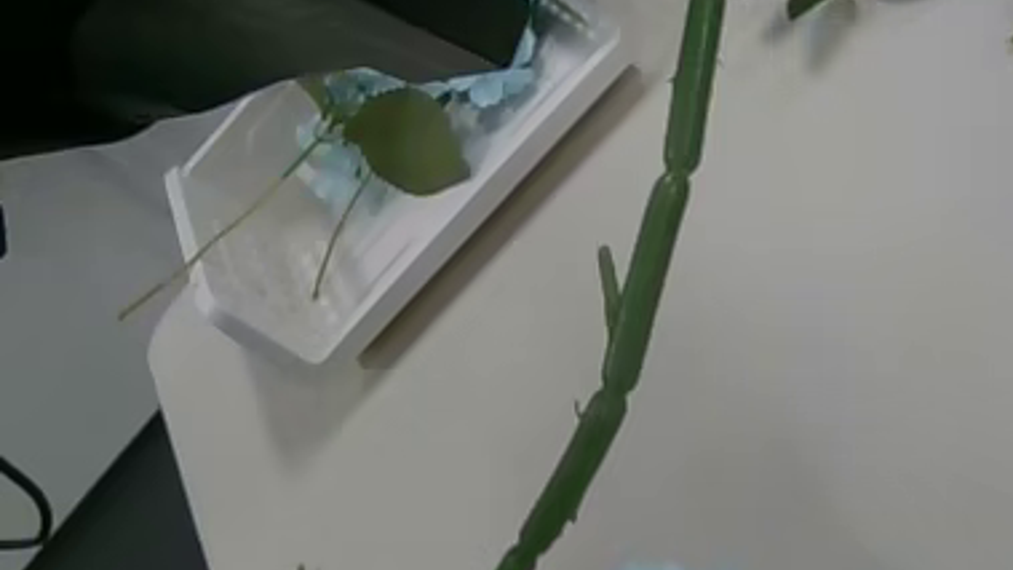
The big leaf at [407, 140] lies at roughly 83.3 centimetres from the camera.
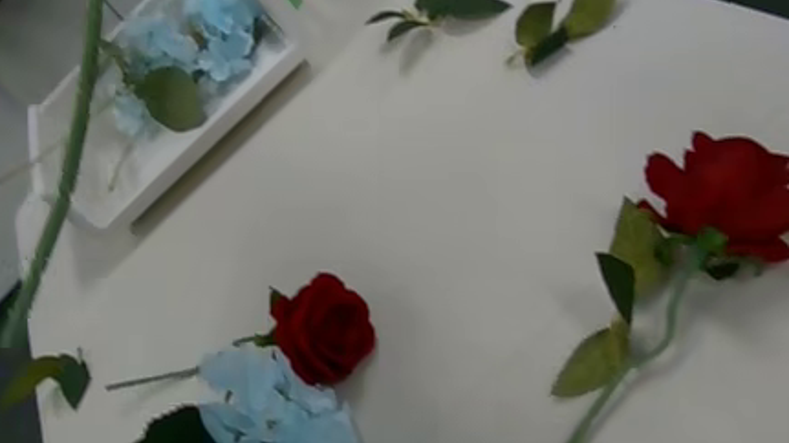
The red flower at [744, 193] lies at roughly 38.2 centimetres from the camera.
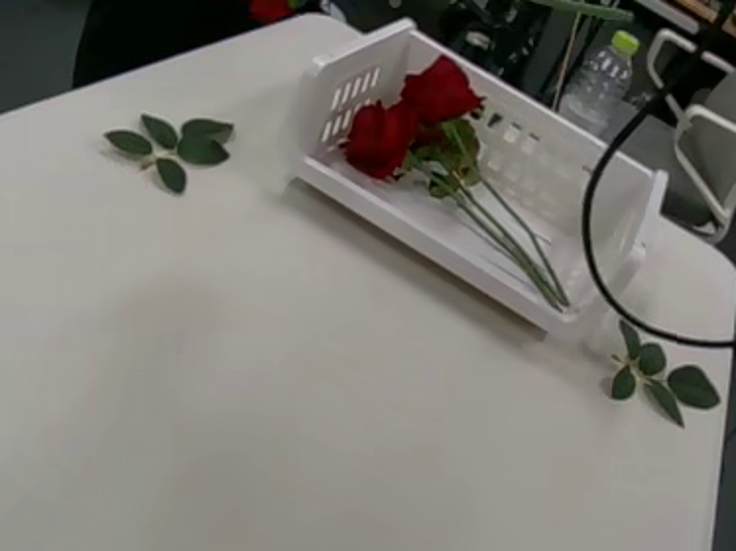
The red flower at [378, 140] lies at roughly 80.2 centimetres from the camera.
